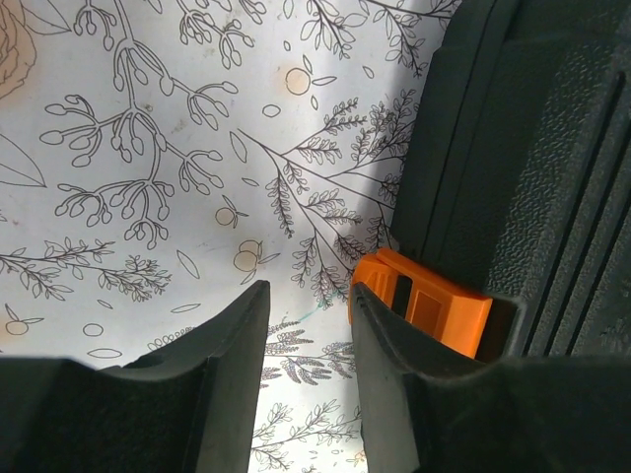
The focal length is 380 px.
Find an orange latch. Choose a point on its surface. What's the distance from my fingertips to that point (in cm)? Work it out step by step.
Where the fingertips would meet: pixel (308, 289), depth: about 14.9 cm
Orange latch: pixel (450, 312), depth: about 12.2 cm
Ahead = object depth - fingertip depth = 12.2 - 14.9 = -2.7 cm
Right of the fingertips: about 4.6 cm
Down from the fingertips: about 0.4 cm
Total distance = sqrt(ahead^2 + right^2 + down^2) = sqrt((-2.7)^2 + 4.6^2 + 0.4^2) = 5.3 cm
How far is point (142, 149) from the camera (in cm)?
12.4
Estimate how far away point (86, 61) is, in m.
0.110
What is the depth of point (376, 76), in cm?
14.3
